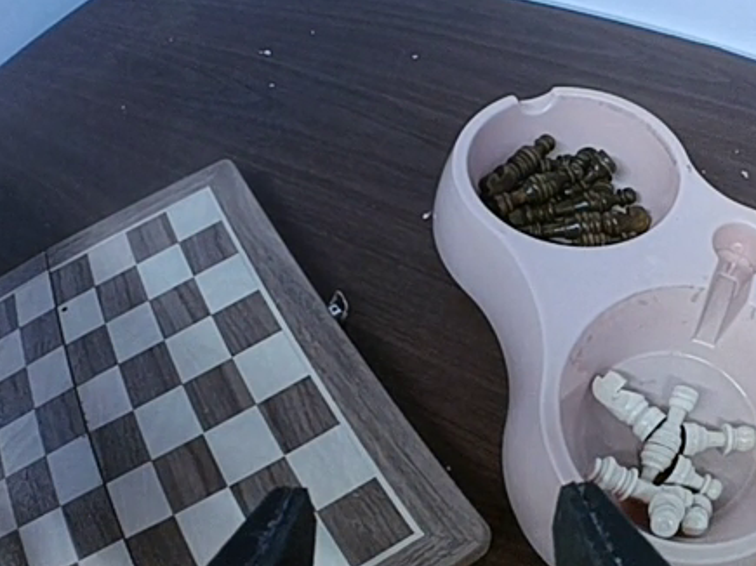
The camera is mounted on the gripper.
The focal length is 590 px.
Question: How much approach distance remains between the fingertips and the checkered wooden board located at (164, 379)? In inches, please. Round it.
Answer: That'd be 6 in.

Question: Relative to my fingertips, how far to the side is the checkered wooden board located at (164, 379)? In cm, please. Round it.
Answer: Estimate: 13 cm left.

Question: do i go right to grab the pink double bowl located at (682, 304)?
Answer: Yes.

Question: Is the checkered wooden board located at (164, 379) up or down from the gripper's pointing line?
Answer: Move down.

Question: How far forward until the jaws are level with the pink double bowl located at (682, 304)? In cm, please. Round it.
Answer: Looks like 16 cm.

